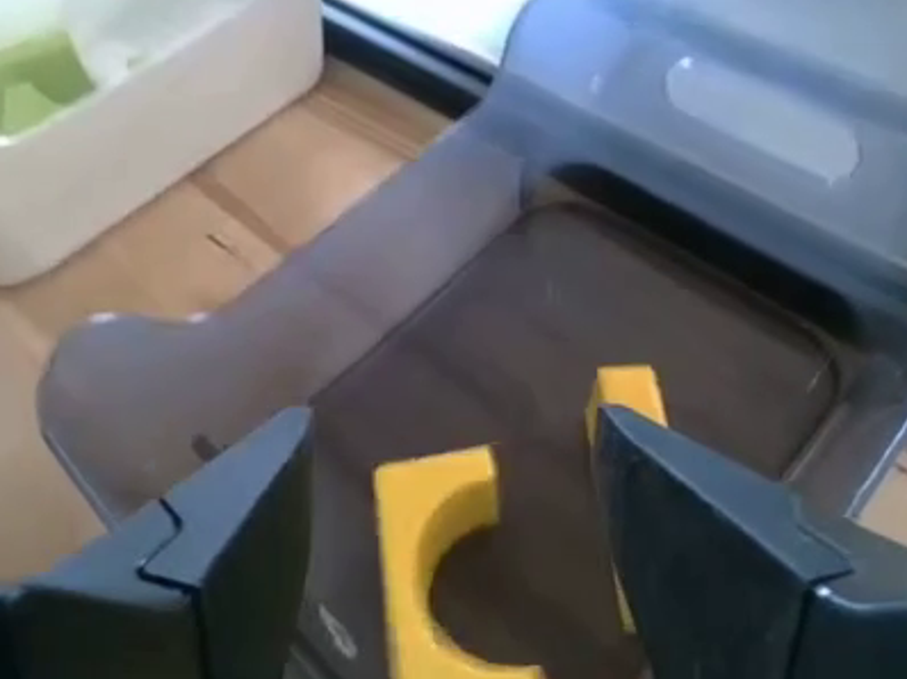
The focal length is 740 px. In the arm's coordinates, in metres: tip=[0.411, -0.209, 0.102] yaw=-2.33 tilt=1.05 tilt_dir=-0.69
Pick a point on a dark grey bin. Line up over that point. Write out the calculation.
Dark grey bin: pixel (721, 217)
Going straight down, the gripper lands at: (482, 641)
Gap right in the picture ≈ 0.087 m
Gap up in the picture ≈ 0.122 m
Picture right, in the arm's axes = (cos(yaw), sin(yaw)) = (cos(-2.33), sin(-2.33)) = (-0.688, -0.725)
Picture up, in the arm's axes = (-sin(yaw), cos(yaw)) = (0.725, -0.688)
Move = gap right × picture right + gap up × picture up = 0.087 × (-0.688, -0.725) + 0.122 × (0.725, -0.688) = (0.029, -0.147) m
Target = tip + move = (0.411, -0.209) + (0.029, -0.147) = (0.440, -0.356) m
Length of the move = √(0.029² + (-0.147)²) = 0.150 m
Lined up to begin with (within 0.02 m)? 0.150 ≥ 0.02, so no
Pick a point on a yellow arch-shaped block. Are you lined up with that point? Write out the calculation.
Yellow arch-shaped block: pixel (409, 563)
Going straight down, the gripper lands at: (482, 641)
Gap right in the picture ≈ -0.015 m
Gap up in the picture ≈ 0.007 m
Picture right, in the arm's axes = (cos(yaw), sin(yaw)) = (cos(-2.33), sin(-2.33)) = (-0.688, -0.725)
Picture up, in the arm's axes = (-sin(yaw), cos(yaw)) = (0.725, -0.688)
Move = gap right × picture right + gap up × picture up = -0.015 × (-0.688, -0.725) + 0.007 × (0.725, -0.688) = (0.015, 0.006) m
Target = tip + move = (0.411, -0.209) + (0.015, 0.006) = (0.426, -0.203) m
Length of the move = √(0.015² + 0.006²) = 0.016 m
Lined up (within 0.02 m)? 0.016 < 0.02, so yes
